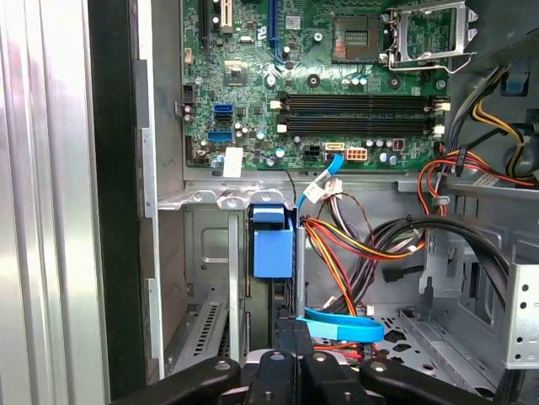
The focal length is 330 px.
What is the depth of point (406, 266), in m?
0.339
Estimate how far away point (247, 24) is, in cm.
29.7
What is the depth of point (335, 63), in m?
0.303
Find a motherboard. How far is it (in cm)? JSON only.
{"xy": [289, 82], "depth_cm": 30.2}
